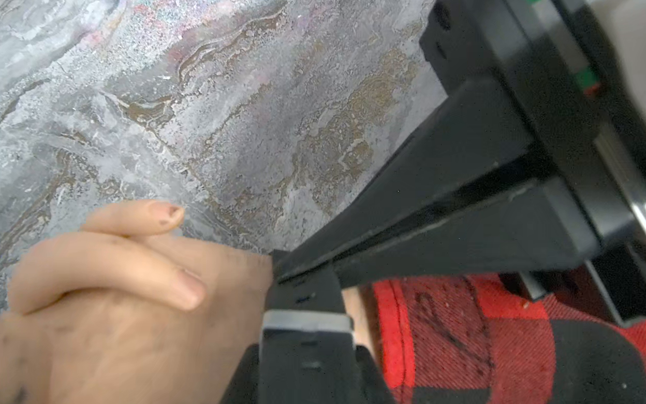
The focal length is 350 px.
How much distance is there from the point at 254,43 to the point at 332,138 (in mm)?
83

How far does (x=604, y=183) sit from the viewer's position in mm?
88

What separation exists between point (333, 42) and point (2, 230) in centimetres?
22.4

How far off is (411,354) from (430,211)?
49 millimetres

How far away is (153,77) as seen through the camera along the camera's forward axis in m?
0.216

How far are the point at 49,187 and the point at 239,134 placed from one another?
0.368ft

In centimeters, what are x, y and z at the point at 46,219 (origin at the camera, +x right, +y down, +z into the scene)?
(-15.6, 0.9, 19.1)

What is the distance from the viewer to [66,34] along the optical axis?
218 mm

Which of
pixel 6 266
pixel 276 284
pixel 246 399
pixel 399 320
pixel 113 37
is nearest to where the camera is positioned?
pixel 246 399

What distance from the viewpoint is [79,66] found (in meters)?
0.214

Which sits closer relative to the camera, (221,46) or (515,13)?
(515,13)

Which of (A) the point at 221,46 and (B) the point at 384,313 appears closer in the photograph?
(B) the point at 384,313

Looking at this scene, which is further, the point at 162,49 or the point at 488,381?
the point at 162,49

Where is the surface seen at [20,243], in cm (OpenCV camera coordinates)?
(-16.7, 2.1, 18.7)

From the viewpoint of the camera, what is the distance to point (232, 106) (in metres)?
0.215

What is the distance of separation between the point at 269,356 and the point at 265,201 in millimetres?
130

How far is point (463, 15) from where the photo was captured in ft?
0.311

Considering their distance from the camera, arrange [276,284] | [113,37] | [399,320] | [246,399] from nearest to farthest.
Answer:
[246,399]
[276,284]
[399,320]
[113,37]

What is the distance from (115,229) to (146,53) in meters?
0.154

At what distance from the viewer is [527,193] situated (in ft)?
0.303

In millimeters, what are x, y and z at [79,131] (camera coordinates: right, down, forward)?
(-149, -41, 204)

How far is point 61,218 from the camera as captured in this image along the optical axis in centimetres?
19.1

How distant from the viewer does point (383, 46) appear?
0.769 feet
